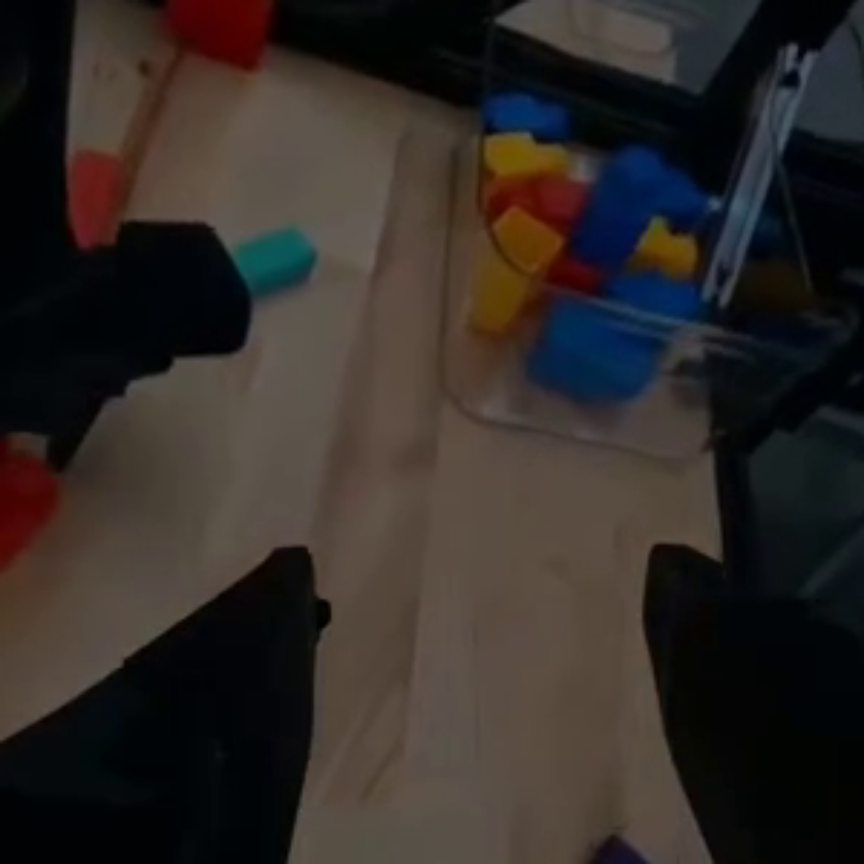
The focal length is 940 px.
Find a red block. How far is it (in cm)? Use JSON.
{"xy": [217, 12], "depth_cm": 53.3}
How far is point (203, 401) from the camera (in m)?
0.421
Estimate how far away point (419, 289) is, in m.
0.497
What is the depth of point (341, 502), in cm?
41.3
